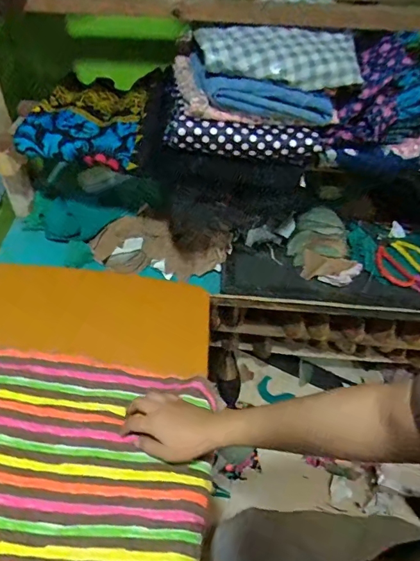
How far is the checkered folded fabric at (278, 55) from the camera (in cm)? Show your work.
Edges: (200, 49), (358, 63)
Real size ≈ 23.3 cm
Size in the image = √((358 − 200)² + (63 − 49)²) = 159 px
Focal length ≈ 420 px
Distance from the camera = focal length × real size ÷ size in the image = 420 × 23.3 ÷ 159 = 61.5 cm
